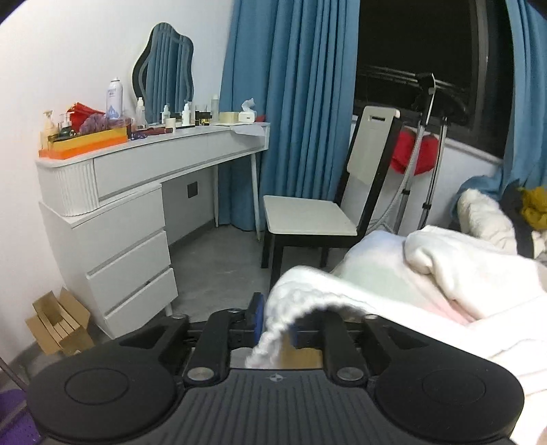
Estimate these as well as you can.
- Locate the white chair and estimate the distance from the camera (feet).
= column 328, row 212, 4.1 feet
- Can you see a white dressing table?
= yep
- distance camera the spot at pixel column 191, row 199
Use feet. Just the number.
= 5.5
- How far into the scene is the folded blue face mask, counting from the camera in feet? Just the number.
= not found
